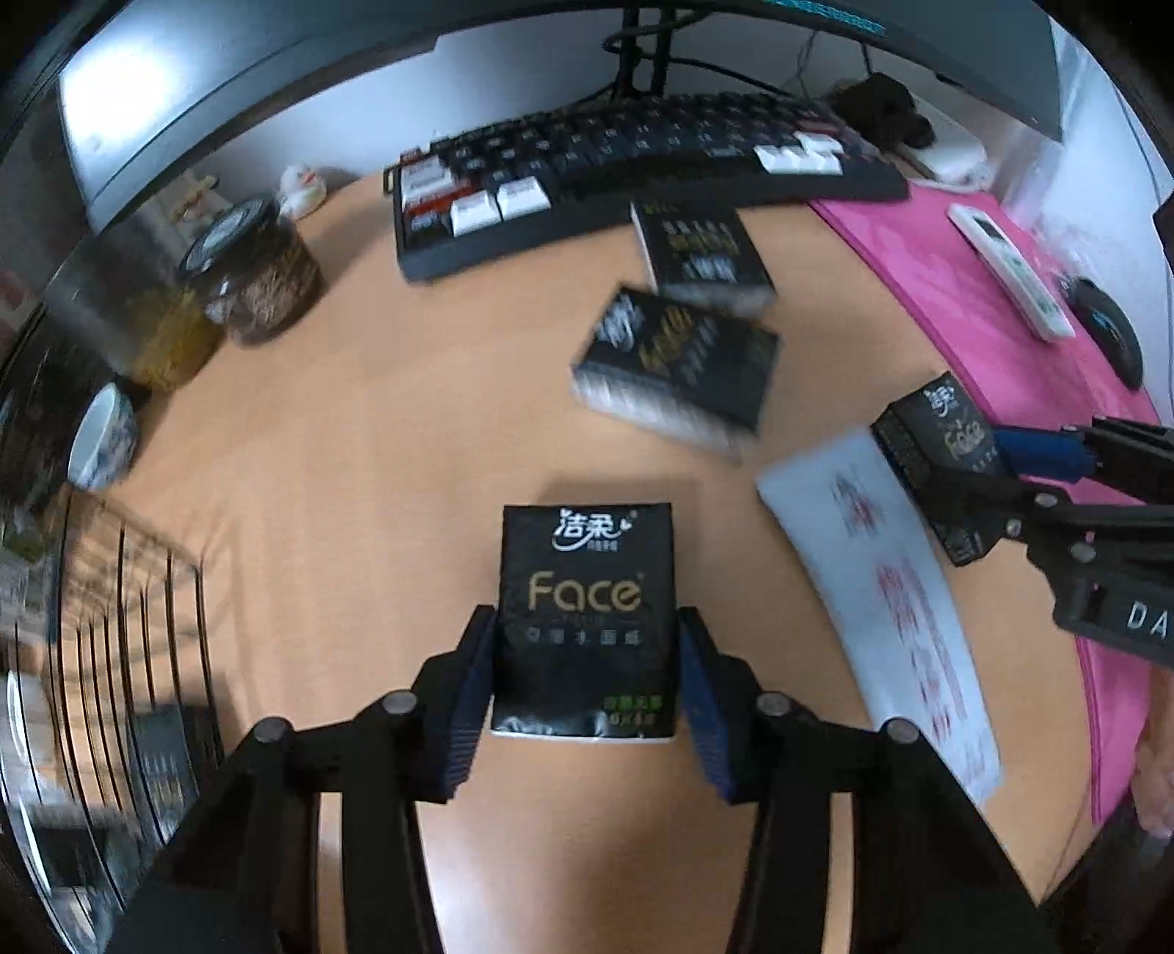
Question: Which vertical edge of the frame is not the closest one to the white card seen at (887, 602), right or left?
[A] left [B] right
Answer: A

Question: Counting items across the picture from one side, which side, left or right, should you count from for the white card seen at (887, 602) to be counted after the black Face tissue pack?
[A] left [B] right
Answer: A

